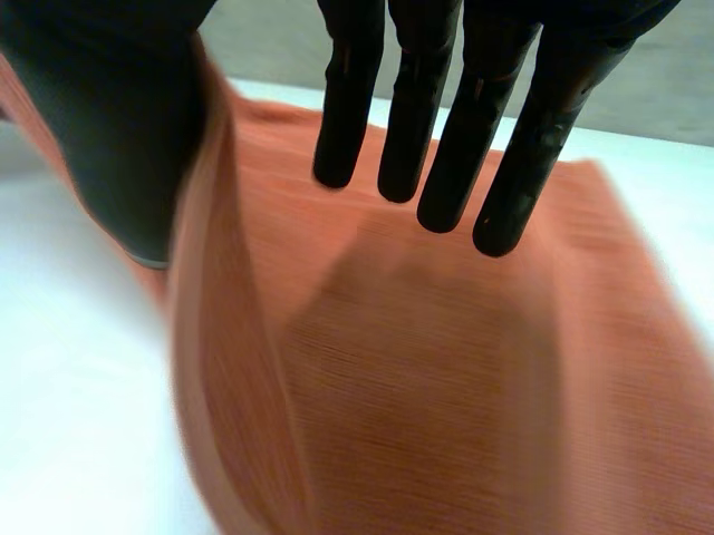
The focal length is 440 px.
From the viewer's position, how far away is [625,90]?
0.58 metres

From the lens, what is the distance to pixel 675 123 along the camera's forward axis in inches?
22.67

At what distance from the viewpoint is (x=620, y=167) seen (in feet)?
1.35

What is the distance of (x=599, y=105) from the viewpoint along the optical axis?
59.3 cm

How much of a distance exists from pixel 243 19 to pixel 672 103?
0.63 m

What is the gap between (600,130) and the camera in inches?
23.89

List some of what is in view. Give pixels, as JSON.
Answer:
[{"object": "towel", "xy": [445, 368]}]

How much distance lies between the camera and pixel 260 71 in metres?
0.72

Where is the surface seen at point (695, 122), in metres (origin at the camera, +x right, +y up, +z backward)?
(0.447, 0.185, -0.568)

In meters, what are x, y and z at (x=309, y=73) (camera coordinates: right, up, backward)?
(-0.069, 0.304, -0.697)

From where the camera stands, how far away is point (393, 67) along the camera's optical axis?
0.65m

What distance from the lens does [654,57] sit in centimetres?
55.2
